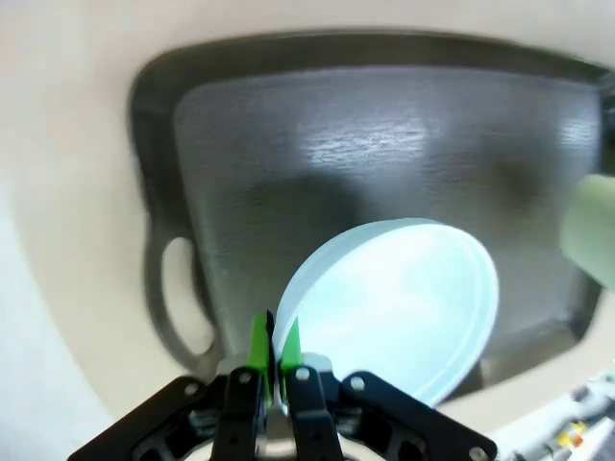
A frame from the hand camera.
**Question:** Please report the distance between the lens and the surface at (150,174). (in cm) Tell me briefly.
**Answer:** Somewhere near 17.5 centimetres.

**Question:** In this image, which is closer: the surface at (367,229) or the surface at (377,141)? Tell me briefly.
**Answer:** Looks like the surface at (367,229).

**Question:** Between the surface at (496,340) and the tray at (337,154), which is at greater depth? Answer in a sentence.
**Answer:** That's the surface at (496,340).

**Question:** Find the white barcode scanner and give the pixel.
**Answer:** I don't see a white barcode scanner.

